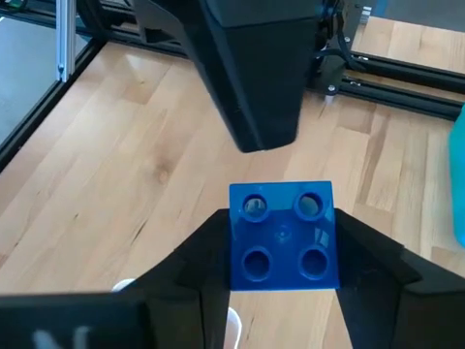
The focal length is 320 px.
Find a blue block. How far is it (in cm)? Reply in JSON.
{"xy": [282, 212], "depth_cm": 9.6}
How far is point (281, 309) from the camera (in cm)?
33.7
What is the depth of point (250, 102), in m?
0.094
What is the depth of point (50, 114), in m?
0.486
